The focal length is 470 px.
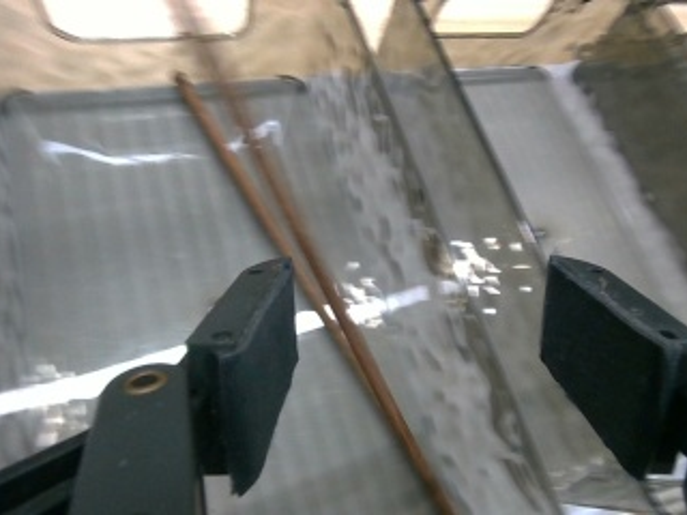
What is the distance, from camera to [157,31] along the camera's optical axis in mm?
225

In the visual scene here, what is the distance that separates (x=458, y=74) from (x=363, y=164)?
0.471 ft

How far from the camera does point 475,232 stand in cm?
20.8

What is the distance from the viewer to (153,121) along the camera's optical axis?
246 mm

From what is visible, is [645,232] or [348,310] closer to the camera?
[348,310]

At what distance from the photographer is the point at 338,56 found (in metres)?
0.224

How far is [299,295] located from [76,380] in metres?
0.096

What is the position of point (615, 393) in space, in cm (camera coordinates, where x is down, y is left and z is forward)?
(2.3, -4.7, 7.6)

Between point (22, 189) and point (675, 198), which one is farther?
point (675, 198)

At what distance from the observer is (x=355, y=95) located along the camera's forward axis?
0.707ft

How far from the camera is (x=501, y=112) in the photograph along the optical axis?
0.310m

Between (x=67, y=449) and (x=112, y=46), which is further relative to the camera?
(x=112, y=46)

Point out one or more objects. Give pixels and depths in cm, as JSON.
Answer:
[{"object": "chopsticks", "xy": [305, 245], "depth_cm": 23.6}]

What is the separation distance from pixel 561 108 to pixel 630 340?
30.5cm

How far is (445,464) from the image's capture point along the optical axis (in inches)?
7.93

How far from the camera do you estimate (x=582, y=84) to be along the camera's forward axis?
33.1 cm

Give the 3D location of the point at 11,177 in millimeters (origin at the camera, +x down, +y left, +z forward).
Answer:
(-36, 146, 218)

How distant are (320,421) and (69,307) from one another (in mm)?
115
